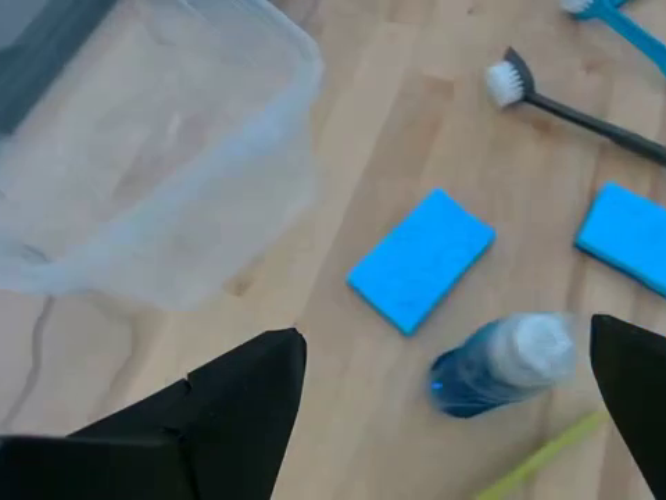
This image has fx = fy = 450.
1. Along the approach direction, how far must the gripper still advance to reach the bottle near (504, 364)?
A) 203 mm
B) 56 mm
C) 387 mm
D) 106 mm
B) 56 mm
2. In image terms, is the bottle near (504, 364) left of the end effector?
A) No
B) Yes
A) No
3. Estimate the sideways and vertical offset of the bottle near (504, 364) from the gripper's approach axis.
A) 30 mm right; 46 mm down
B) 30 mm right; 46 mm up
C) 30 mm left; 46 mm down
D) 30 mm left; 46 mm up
A) 30 mm right; 46 mm down
